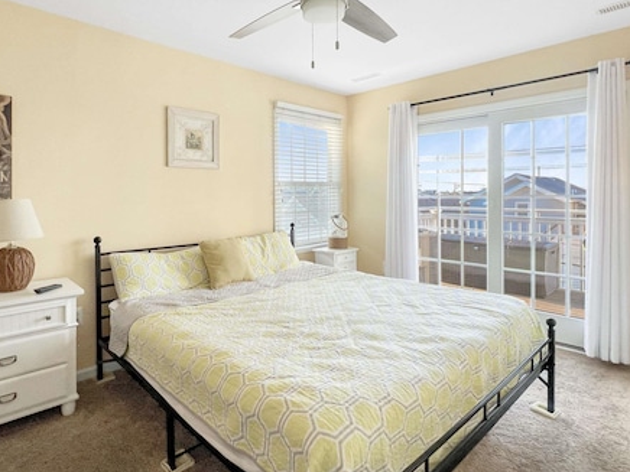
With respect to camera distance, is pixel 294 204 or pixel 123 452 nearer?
pixel 123 452

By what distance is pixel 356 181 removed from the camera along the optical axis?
5.14m

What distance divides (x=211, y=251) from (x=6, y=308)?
143 cm

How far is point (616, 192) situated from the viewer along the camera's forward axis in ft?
10.7

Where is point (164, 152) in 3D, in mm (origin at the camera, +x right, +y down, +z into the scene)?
(-1362, -756, 3266)

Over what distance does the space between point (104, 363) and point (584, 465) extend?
3.20 meters

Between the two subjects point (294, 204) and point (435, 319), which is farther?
point (294, 204)

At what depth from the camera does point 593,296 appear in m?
3.44

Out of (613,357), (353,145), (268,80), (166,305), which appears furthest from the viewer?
(353,145)

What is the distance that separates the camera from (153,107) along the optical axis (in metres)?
3.17

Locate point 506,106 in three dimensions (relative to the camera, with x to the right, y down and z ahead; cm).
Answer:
(189, -131, 390)

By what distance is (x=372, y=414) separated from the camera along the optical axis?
1.35 meters

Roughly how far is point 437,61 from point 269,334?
331cm

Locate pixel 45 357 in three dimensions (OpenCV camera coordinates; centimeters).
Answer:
(-170, 76, 229)

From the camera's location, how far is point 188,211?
11.5 feet

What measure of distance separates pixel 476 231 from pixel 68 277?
13.0 ft

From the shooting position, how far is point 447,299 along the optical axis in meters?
2.65

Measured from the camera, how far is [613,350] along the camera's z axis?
3.35 metres

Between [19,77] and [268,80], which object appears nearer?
[19,77]

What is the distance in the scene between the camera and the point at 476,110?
13.4 feet

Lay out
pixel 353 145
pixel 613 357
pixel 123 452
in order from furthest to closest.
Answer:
pixel 353 145 → pixel 613 357 → pixel 123 452

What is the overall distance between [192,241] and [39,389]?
165cm

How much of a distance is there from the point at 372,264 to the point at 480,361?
3.17 m
